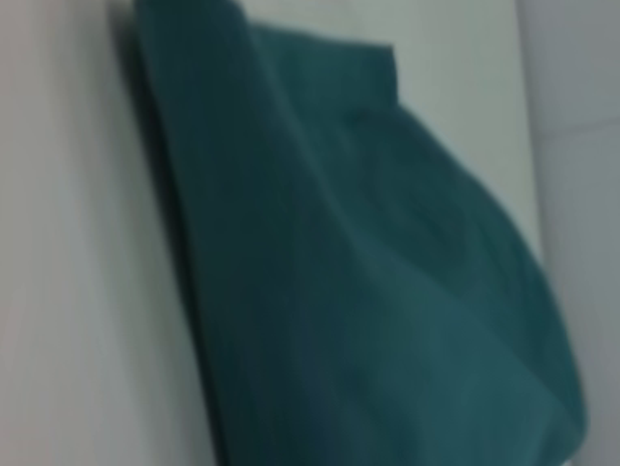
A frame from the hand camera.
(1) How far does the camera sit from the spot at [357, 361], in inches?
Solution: 10.0 inches
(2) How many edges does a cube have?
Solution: A cube has 12 edges.
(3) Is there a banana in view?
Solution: No
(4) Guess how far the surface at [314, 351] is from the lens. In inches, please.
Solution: 9.9 inches
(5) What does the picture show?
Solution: A blurry close-up of a folded dark teal cloth lying on a pale surface.
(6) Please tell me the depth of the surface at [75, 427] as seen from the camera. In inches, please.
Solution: 8.6 inches
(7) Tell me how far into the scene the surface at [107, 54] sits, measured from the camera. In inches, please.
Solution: 10.4 inches
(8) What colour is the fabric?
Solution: Dark teal
